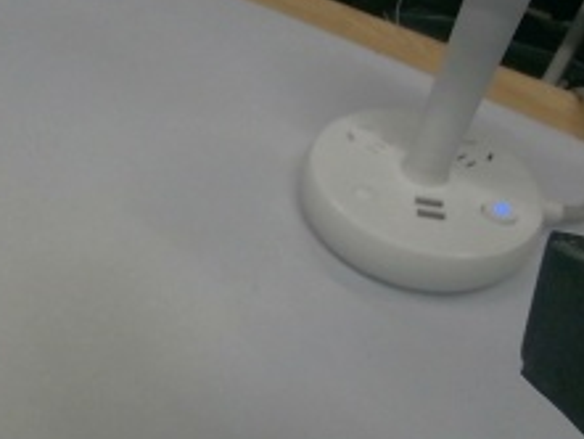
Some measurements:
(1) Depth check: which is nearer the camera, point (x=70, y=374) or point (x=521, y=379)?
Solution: point (x=70, y=374)
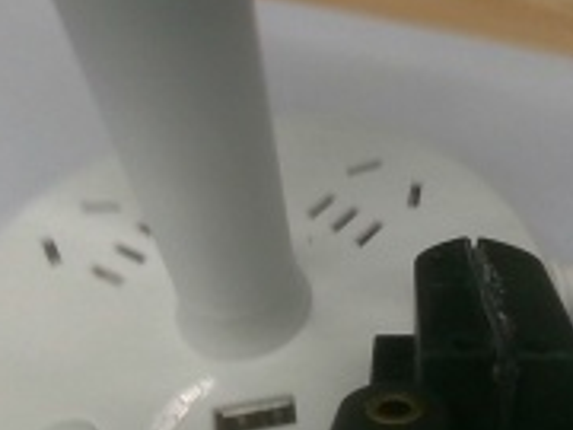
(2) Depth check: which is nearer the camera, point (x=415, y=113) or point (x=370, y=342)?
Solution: point (x=370, y=342)
